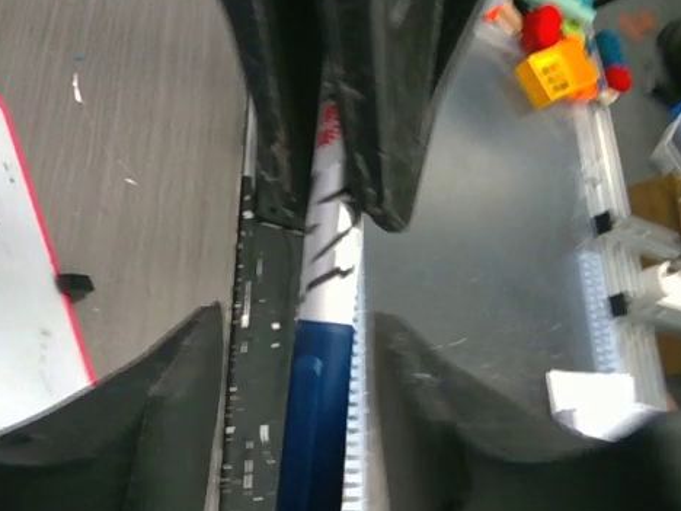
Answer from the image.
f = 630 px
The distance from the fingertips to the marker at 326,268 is 4.2 cm.
